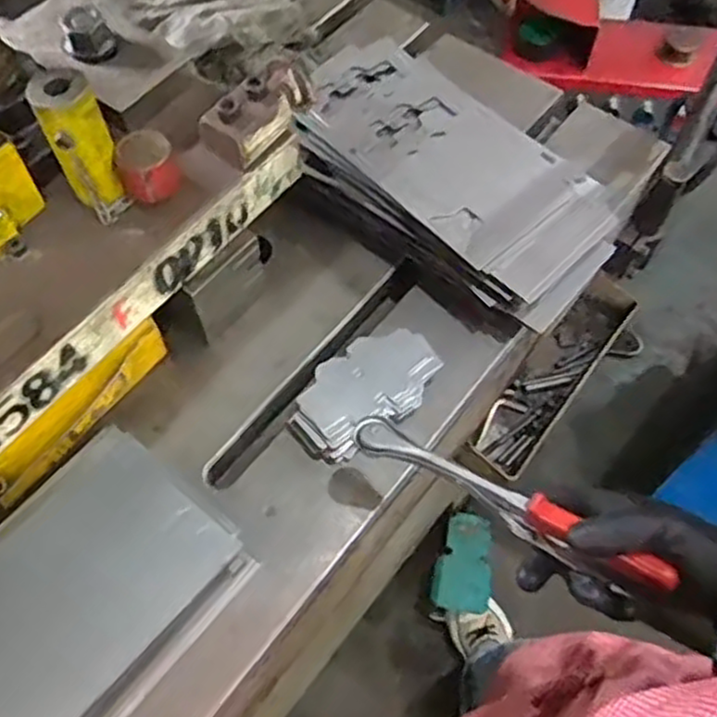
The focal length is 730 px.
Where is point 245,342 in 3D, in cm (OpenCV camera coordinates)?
(-10.1, -1.4, 65.2)

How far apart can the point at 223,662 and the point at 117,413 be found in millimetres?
211

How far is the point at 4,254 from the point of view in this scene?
1.709 feet

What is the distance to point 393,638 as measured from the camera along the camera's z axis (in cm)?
133.6

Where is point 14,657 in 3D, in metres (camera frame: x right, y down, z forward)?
(-0.222, 0.193, 0.470)

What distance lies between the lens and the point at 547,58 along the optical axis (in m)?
1.196

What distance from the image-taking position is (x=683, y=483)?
3.952 ft

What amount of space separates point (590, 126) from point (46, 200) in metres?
0.537

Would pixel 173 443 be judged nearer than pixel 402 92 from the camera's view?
Yes

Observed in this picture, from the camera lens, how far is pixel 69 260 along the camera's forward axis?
52.3 centimetres

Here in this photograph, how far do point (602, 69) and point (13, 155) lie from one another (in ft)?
3.237

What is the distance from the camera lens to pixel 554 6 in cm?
113.3

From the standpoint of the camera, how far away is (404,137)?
678 millimetres

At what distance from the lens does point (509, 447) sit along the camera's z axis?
0.888 metres

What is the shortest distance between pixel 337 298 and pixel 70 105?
0.922 ft

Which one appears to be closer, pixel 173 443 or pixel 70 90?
pixel 70 90

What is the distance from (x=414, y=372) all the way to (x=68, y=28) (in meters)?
0.389

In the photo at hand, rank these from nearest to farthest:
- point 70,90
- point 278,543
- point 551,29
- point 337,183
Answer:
point 70,90 < point 278,543 < point 337,183 < point 551,29

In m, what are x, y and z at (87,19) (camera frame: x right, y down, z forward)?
(-0.217, -0.271, 0.584)

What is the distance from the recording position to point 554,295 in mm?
628

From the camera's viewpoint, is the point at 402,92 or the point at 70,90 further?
the point at 402,92

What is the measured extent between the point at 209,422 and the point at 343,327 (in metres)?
0.147

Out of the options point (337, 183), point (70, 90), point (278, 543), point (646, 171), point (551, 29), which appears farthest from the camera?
point (551, 29)
